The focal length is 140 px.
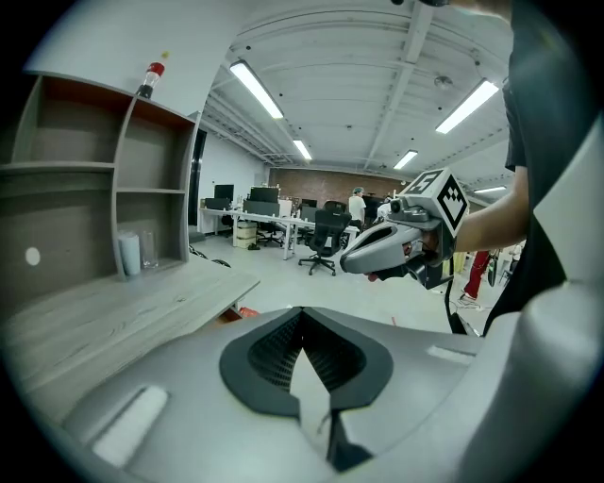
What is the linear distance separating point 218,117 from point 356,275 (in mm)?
4457

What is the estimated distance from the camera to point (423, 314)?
4.196 ft

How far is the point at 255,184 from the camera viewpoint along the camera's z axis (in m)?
4.821

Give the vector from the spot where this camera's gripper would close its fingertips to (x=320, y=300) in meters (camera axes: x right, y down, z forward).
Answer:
(0.205, 0.681, 1.444)

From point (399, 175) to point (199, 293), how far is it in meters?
5.596

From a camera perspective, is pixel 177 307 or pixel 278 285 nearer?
pixel 177 307

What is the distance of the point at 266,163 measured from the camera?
5057 mm

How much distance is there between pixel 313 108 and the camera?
215.4cm

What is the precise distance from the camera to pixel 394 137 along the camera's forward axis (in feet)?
8.049

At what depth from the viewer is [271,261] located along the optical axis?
8.138 feet

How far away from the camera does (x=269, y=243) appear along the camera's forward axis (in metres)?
3.531

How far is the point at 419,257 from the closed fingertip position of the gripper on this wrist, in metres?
0.171

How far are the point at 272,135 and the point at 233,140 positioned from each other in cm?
108.7

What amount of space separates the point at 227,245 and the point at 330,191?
3.611m

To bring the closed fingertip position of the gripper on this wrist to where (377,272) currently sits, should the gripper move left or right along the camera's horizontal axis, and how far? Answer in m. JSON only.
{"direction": "right", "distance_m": 0.105}

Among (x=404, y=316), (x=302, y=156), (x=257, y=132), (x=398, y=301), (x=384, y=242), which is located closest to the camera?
(x=384, y=242)

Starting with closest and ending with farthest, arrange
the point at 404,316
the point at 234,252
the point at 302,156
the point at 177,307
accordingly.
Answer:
the point at 177,307 < the point at 404,316 < the point at 234,252 < the point at 302,156

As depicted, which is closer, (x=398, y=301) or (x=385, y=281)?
(x=398, y=301)

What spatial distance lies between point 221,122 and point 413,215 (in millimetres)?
4279

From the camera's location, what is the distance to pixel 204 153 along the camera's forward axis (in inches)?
111.26

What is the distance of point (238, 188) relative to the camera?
13.717 ft

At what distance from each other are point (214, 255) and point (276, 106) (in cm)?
267.3

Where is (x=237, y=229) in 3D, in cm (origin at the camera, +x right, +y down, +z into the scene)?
(-138.5, -16.0, 289.1)

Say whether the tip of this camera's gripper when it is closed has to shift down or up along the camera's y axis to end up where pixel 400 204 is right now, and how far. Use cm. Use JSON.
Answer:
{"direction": "up", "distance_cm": 10.4}

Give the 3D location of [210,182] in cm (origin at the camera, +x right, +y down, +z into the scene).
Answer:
(-240.3, -144.5, 324.7)

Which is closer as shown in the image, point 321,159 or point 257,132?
point 257,132

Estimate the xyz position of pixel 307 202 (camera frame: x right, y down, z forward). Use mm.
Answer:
(184, -1227, 4904)
